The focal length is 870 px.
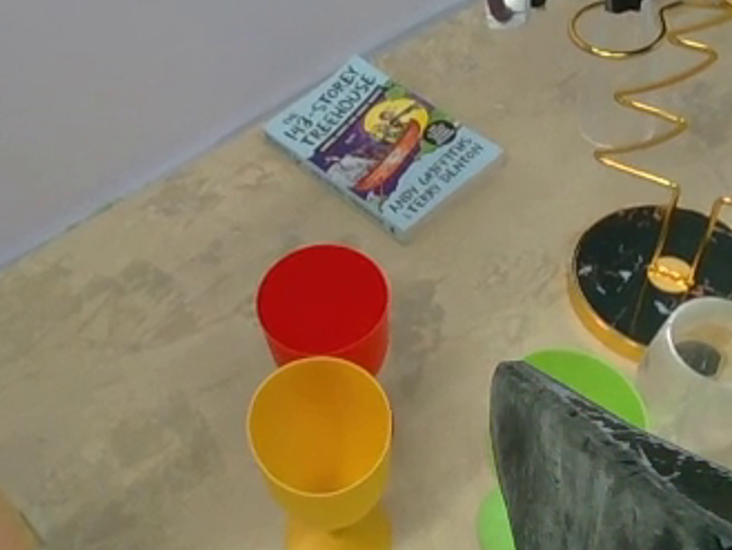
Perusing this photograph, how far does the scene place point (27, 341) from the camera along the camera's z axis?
725 mm

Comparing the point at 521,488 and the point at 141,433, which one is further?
the point at 141,433

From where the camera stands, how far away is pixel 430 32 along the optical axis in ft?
3.161

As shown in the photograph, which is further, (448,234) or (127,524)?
(448,234)

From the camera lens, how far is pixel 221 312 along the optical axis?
2.418ft

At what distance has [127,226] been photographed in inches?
31.65

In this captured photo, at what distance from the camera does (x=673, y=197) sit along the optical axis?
768mm

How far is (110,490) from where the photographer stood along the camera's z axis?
64.0 centimetres

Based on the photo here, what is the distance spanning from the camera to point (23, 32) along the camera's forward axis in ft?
2.194

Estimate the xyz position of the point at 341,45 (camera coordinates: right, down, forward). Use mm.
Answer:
(-28, -247, 928)

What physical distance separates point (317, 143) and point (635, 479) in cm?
75.7

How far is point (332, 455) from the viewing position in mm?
557

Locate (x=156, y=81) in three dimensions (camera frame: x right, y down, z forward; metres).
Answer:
(-0.196, -0.181, 0.788)

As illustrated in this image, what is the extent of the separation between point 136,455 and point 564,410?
586 millimetres

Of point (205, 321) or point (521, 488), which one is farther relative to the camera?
point (205, 321)

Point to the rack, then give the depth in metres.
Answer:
(713, 121), 0.858 metres

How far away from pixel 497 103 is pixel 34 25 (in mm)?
454

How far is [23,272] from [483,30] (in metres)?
0.553
